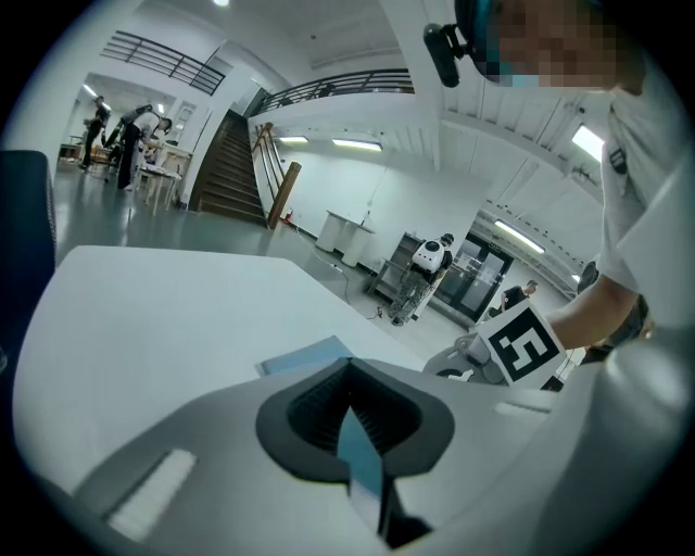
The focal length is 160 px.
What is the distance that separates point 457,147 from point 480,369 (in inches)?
127.79

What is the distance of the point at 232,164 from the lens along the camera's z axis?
2644mm

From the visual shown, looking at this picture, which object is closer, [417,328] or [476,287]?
[417,328]

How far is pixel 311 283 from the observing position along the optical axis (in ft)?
1.664

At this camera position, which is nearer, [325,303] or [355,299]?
[325,303]

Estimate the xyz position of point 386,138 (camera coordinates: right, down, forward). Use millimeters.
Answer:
(795, -2824, 2724)

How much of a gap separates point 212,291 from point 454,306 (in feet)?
19.195

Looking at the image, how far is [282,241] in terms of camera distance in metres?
2.484

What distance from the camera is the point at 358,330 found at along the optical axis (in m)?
0.391

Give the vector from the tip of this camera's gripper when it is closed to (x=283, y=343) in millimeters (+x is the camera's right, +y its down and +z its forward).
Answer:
(-111, 57, 138)

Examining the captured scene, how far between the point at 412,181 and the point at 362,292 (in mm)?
2410

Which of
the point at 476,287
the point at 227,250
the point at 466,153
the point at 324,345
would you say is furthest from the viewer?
the point at 476,287

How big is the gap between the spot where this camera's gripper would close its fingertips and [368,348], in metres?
0.259

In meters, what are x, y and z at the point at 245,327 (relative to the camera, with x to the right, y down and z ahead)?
(-0.165, 0.083, 0.236)

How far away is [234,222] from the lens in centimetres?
216.0

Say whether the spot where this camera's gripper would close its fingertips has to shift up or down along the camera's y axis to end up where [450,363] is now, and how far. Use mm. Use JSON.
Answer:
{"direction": "down", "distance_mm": 53}

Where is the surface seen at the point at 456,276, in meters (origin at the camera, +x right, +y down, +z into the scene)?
(3.464, 0.002, 4.633)

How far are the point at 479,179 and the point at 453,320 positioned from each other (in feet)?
12.712

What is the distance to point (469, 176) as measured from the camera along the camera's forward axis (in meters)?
2.366

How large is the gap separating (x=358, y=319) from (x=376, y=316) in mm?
2000

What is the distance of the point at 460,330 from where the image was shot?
377.3cm

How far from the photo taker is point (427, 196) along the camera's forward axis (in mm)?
2778

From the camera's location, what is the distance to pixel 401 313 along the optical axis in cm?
235.7

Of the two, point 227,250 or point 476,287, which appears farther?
point 476,287

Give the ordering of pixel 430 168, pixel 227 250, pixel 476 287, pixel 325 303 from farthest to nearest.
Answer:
pixel 476 287 > pixel 430 168 > pixel 227 250 > pixel 325 303

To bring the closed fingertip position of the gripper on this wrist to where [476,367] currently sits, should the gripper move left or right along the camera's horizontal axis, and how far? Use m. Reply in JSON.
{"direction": "right", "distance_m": 0.140}

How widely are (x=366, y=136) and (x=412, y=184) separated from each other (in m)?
1.498
